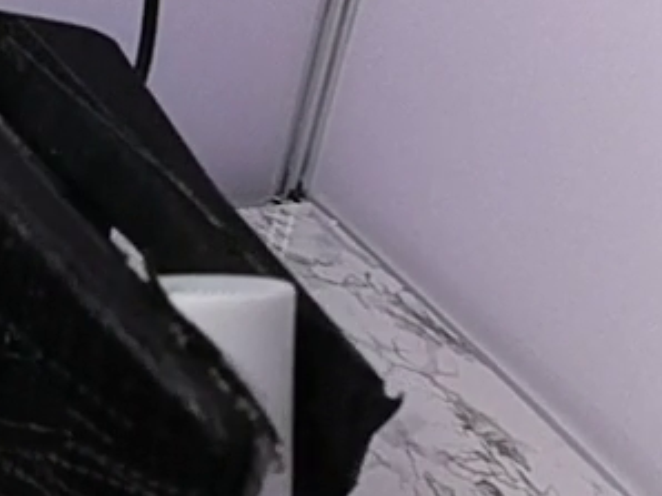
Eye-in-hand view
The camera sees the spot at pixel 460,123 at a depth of 0.782 metres.
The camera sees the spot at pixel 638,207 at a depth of 0.636 metres.
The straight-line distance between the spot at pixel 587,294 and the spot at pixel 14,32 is 0.654 metres.
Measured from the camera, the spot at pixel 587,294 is 0.683 metres away.
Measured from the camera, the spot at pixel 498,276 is 0.762 metres away.
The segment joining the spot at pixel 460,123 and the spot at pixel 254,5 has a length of 0.267 metres.
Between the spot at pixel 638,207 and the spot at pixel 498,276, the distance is 0.173 metres.
